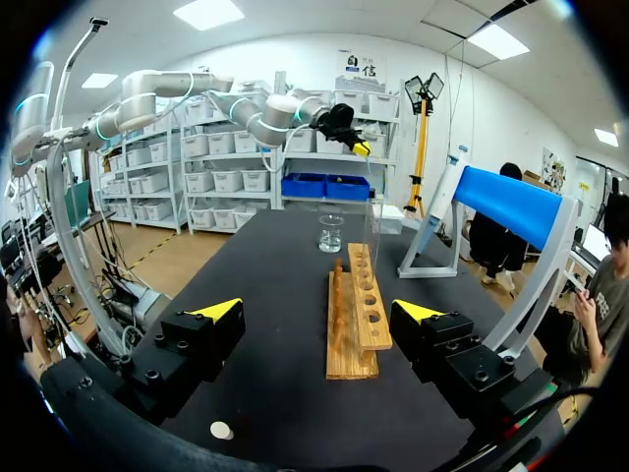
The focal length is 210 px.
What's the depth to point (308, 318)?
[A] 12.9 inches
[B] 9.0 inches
[A] 12.9 inches
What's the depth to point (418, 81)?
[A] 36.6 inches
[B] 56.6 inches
[B] 56.6 inches
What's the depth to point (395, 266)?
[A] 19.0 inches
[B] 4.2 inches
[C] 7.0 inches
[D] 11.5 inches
[A] 19.0 inches
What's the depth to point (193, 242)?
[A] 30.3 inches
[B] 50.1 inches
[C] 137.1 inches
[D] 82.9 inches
[D] 82.9 inches
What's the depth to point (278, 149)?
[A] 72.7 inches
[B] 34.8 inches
[A] 72.7 inches
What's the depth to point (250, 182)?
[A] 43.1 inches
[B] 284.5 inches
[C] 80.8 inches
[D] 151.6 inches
[C] 80.8 inches
